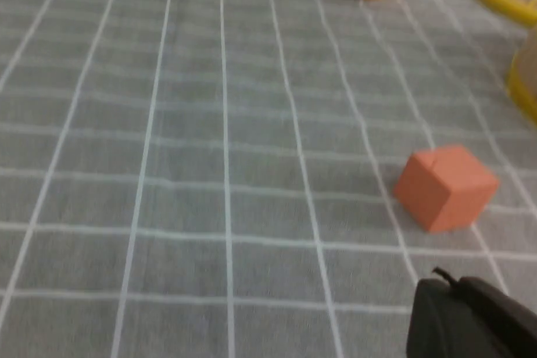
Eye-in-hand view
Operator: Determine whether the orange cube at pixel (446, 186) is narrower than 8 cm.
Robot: yes
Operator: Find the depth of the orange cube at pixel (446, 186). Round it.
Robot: 28 cm.
